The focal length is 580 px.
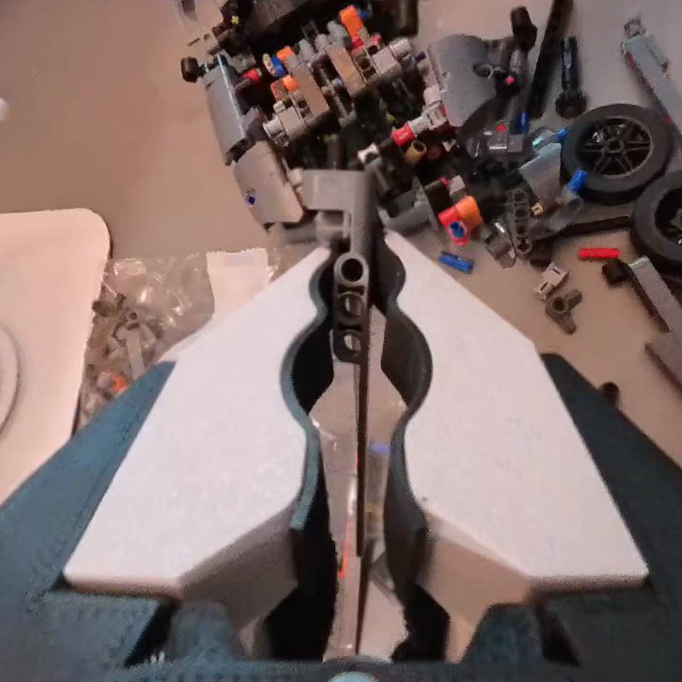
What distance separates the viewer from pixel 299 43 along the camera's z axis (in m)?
0.296

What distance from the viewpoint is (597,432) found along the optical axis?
8.1cm

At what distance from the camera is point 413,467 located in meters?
0.076

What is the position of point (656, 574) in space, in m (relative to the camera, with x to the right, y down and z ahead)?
(0.034, 0.025, 0.064)

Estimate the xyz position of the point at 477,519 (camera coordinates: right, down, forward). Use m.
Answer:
(0.016, 0.021, 0.070)

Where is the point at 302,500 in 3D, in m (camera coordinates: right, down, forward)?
(-0.004, 0.019, 0.073)

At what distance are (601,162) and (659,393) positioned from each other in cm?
9.8

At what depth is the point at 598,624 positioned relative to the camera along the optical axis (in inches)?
2.36

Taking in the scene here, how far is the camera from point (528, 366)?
3.63 inches

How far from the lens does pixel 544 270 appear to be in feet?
0.831

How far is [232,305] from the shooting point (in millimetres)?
271

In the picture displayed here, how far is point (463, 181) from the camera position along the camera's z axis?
251 millimetres

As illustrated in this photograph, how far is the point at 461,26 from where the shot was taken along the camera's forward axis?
0.294 meters
